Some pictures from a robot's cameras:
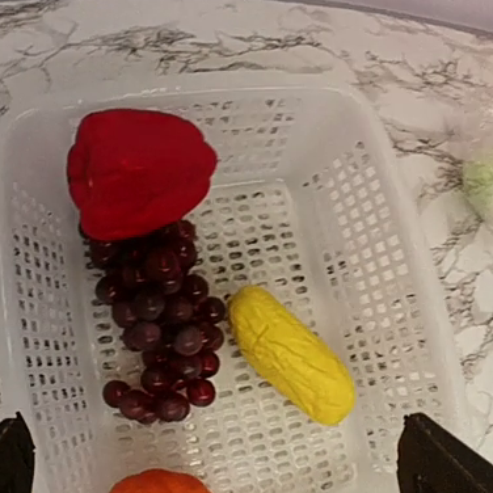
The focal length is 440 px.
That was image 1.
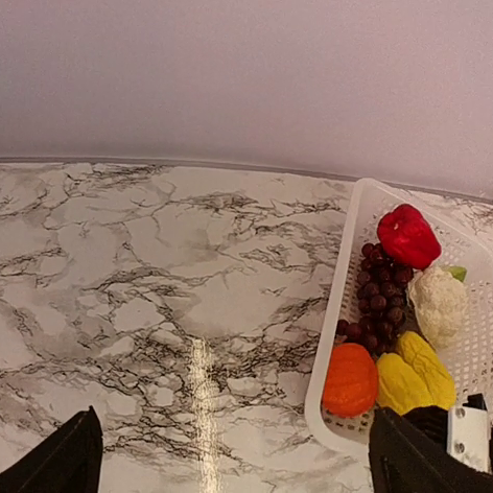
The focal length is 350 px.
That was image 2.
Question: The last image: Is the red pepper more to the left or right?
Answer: right

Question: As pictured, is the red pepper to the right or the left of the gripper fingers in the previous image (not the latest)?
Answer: left

